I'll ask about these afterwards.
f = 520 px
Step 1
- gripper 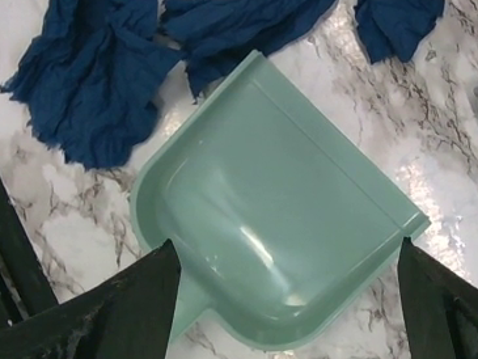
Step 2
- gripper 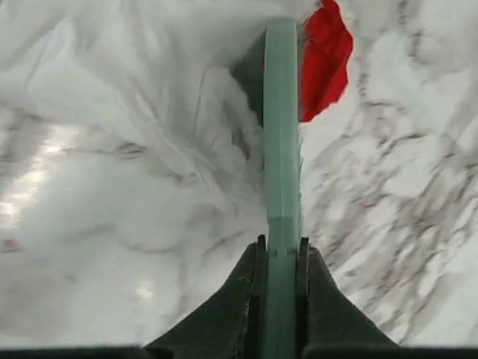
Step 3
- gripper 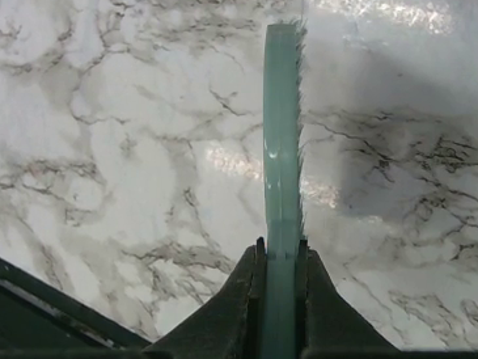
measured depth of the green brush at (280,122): 0.16 m
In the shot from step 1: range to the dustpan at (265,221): 0.31 m
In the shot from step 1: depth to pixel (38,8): 0.33 m
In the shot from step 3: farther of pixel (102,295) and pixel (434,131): pixel (102,295)
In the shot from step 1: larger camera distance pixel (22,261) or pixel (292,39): pixel (22,261)
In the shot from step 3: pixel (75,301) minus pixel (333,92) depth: 0.15 m
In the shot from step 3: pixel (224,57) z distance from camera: 0.32 m
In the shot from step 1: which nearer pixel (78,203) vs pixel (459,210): pixel (459,210)
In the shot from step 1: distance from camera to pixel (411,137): 0.29 m
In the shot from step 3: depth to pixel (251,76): 0.32 m
